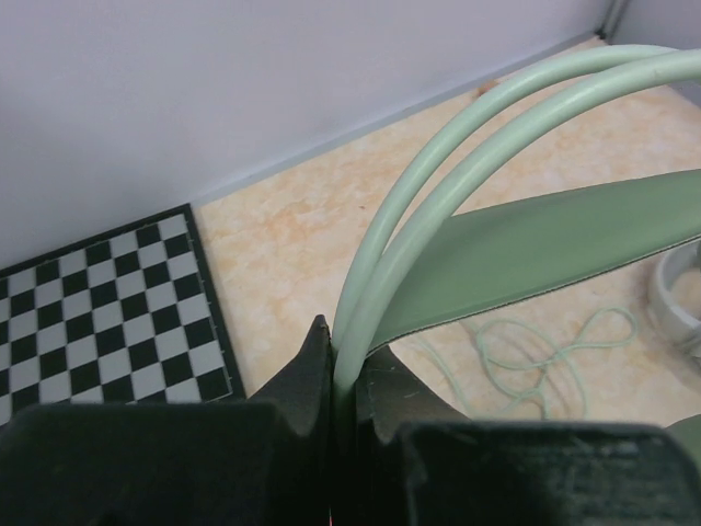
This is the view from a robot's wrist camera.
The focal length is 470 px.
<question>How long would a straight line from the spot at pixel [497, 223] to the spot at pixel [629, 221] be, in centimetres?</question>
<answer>Best guess: 2.7 cm.</answer>
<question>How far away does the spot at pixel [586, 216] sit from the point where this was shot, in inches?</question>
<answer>I'd say 4.1 in.</answer>
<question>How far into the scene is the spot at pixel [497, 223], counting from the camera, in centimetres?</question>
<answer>The camera is 11.0 cm from the spot at pixel [497, 223].</answer>
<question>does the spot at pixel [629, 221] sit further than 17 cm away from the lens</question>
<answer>No</answer>
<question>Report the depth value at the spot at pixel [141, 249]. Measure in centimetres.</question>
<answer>Around 65.7 cm.</answer>
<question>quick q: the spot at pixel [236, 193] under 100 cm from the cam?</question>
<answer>Yes</answer>
